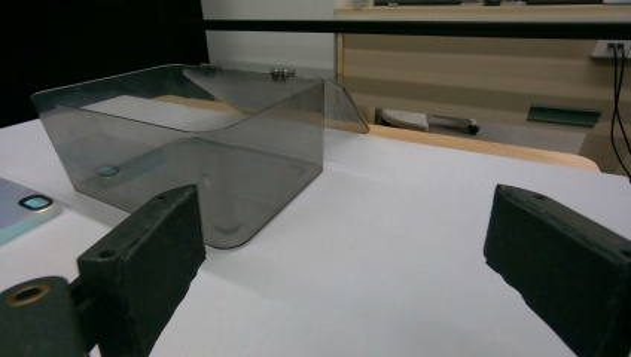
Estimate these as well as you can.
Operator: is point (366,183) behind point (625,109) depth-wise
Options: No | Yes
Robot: No
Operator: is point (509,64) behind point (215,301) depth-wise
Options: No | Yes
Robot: Yes
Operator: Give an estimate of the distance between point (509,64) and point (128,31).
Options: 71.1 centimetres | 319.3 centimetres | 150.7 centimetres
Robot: 150.7 centimetres
